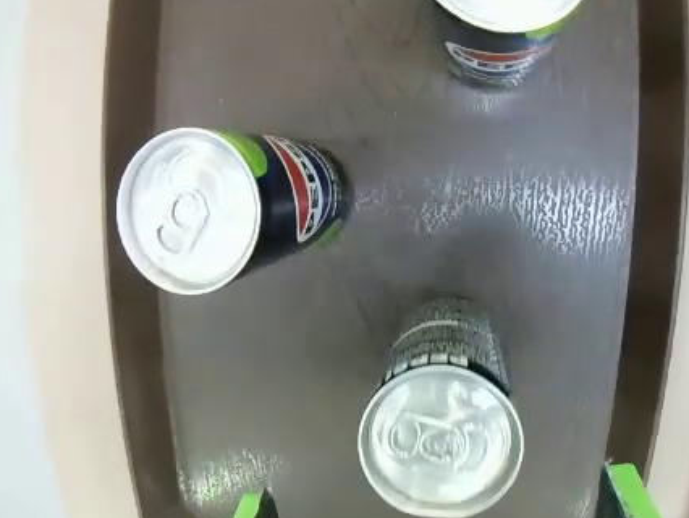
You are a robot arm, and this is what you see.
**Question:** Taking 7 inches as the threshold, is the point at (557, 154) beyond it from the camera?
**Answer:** yes

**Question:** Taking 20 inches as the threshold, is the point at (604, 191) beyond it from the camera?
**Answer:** no

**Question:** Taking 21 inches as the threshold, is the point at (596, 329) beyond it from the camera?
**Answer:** no

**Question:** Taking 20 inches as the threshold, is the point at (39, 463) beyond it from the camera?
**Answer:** no

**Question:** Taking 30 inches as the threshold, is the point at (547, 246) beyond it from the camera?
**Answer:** no

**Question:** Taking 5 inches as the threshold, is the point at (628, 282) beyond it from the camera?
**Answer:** yes

